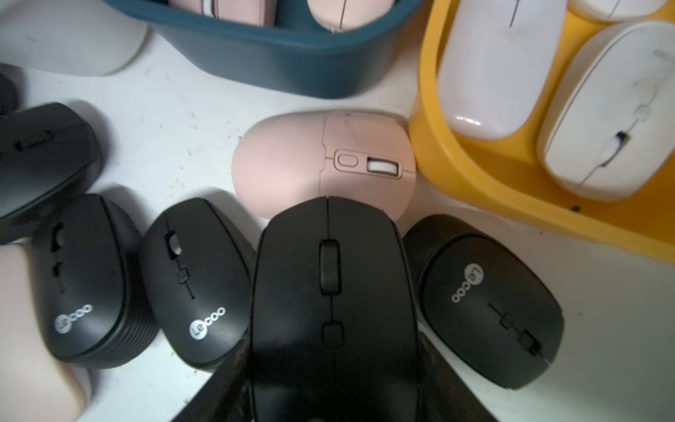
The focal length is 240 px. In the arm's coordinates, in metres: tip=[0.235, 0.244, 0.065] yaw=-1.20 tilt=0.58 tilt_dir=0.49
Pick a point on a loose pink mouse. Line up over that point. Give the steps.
Loose pink mouse: at (321, 164)
Spot straight below the gripper: (336, 343)
Error right in the image ≈ -0.010 m
Error up in the image ≈ 0.073 m
Image right, in the arm's axes = (cos(yaw), sin(yaw)) = (cos(-1.20), sin(-1.20)) = (0.362, -0.932)
Image up, in the arm's axes = (-sin(yaw), cos(yaw)) = (0.932, 0.362)
Move = error right · image right + error up · image up = -0.010 · (0.362, -0.932) + 0.073 · (0.932, 0.362) = (0.064, 0.036) m
Goal = tip + move = (0.235, 0.244) + (0.064, 0.036) = (0.299, 0.280) m
Distance to move = √(0.064² + 0.036²) = 0.073 m
Already lined up (within 0.02 m)? 0.073 ≥ 0.02, so no
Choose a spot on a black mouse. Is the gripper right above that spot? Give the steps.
Black mouse: at (332, 278)
Spot straight below the gripper: (336, 343)
Error right in the image ≈ 0.000 m
Error up in the image ≈ 0.027 m
Image right, in the arm's axes = (cos(yaw), sin(yaw)) = (cos(-1.20), sin(-1.20)) = (0.362, -0.932)
Image up, in the arm's axes = (-sin(yaw), cos(yaw)) = (0.932, 0.362)
Move = error right · image right + error up · image up = 0.000 · (0.362, -0.932) + 0.027 · (0.932, 0.362) = (0.025, 0.010) m
Goal = tip + move = (0.235, 0.244) + (0.025, 0.010) = (0.260, 0.254) m
Distance to move = √(0.025² + 0.010²) = 0.027 m
Lined up (within 0.02 m)? 0.027 ≥ 0.02, so no
